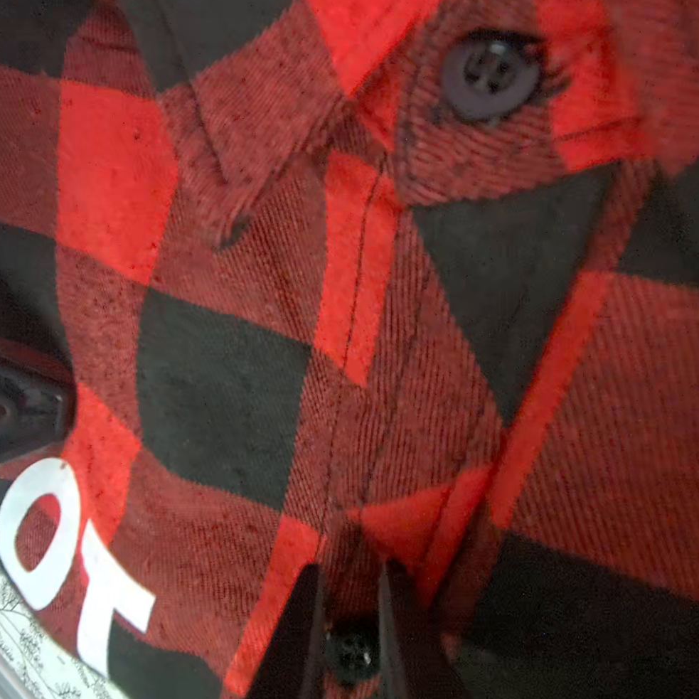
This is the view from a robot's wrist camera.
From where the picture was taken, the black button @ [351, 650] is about 9.0 cm away.
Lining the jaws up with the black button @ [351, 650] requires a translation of 0.1 cm right and 0.5 cm down.
